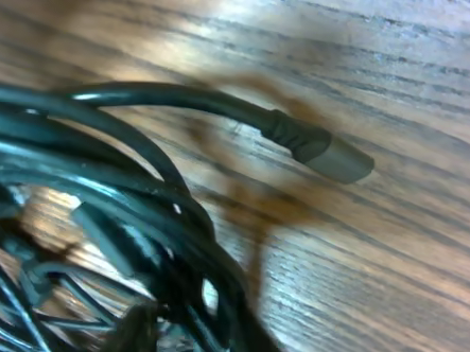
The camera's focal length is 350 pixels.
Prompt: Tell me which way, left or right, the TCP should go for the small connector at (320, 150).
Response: right

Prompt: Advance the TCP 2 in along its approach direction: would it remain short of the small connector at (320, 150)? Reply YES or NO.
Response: NO.

